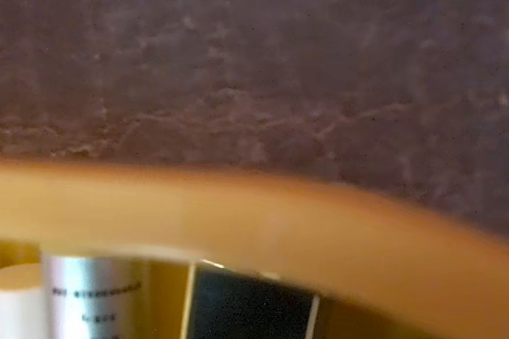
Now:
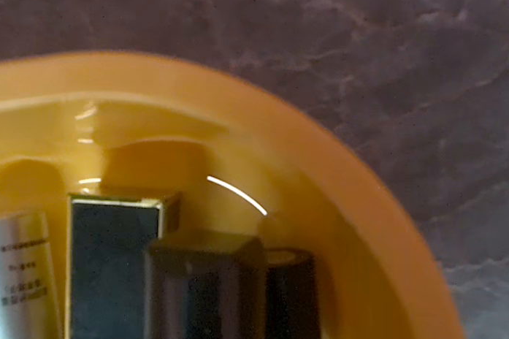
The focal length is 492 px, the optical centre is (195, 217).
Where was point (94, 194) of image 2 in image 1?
moved
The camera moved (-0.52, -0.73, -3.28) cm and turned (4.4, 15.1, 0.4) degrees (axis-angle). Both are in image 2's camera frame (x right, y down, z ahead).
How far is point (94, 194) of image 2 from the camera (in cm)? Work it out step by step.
Match in image 1: it moved, so can't triangulate
Estimated depth ~ 11.0 cm
